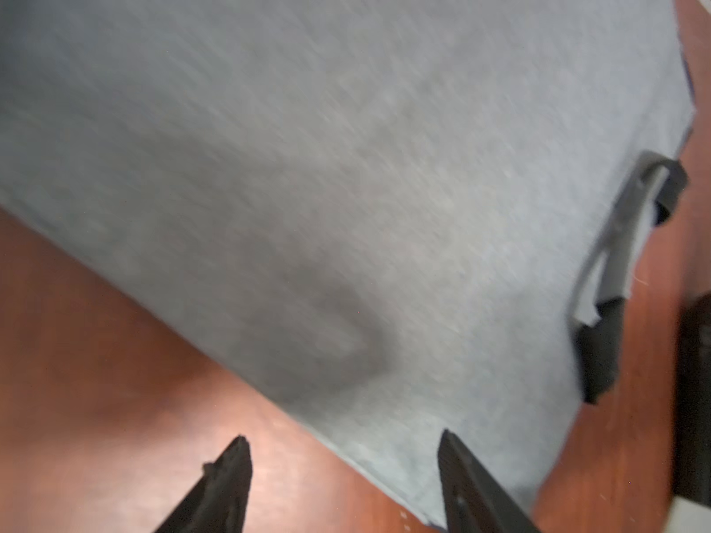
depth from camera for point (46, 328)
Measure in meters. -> approximately 0.097 meters
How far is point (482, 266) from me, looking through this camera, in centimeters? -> approximately 14.3 centimeters
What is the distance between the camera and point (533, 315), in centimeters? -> approximately 16.5 centimeters
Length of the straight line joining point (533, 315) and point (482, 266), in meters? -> approximately 0.050 meters
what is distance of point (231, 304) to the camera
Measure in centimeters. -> approximately 11.6 centimeters
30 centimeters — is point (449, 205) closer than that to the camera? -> yes
